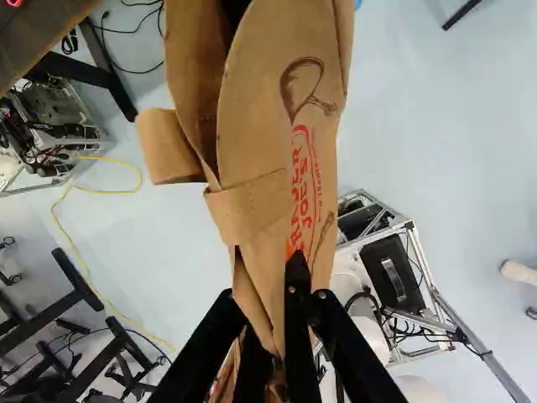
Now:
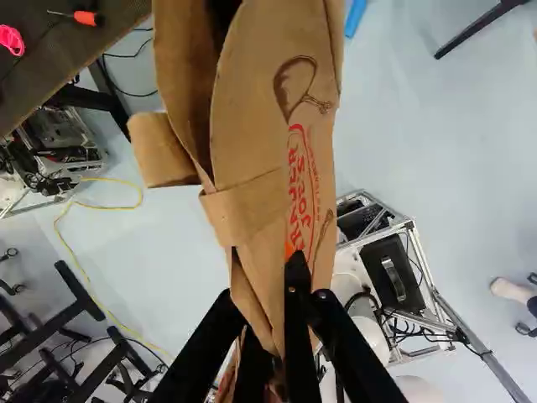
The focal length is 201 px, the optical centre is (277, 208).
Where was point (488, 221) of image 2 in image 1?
[499, 200]
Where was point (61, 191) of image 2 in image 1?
[58, 173]
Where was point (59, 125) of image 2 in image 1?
[57, 102]
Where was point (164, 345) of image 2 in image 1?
[164, 337]
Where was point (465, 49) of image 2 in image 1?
[473, 20]
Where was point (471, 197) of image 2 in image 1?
[482, 175]
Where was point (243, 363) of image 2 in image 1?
on the gripper
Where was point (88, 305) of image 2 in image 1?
[86, 294]
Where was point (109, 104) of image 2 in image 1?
[108, 81]
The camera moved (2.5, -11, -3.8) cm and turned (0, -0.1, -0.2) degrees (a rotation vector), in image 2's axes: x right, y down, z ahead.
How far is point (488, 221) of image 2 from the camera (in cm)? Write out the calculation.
Match in image 1: (499, 200)
Lens distortion: too large to triangulate
Depth ≈ 107.1 cm
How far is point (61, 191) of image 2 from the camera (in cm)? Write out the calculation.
Match in image 1: (58, 173)
Lens distortion: too large to triangulate
Depth ≈ 122.9 cm
